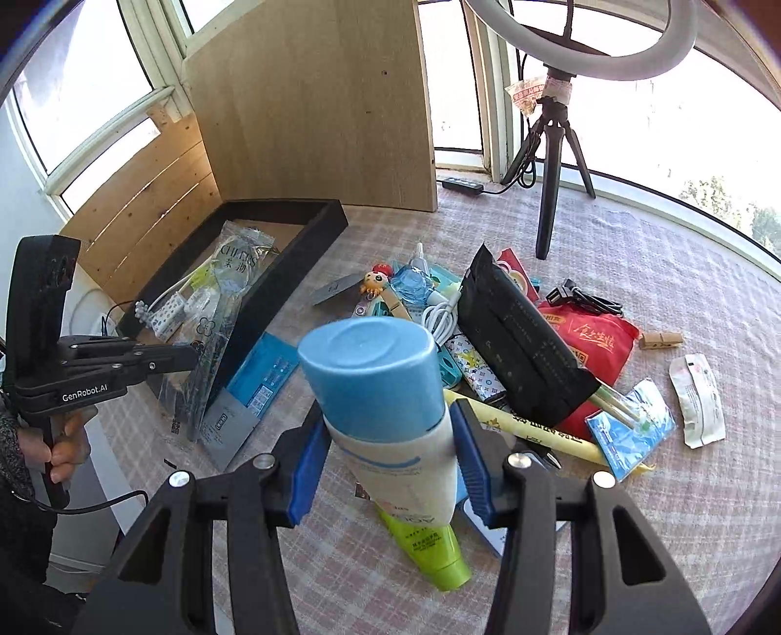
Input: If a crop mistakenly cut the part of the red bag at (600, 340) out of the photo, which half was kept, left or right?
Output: left
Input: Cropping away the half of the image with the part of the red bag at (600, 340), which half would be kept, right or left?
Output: left
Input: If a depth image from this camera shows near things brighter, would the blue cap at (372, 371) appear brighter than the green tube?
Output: yes
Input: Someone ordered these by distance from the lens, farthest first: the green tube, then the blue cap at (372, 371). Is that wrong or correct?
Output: correct
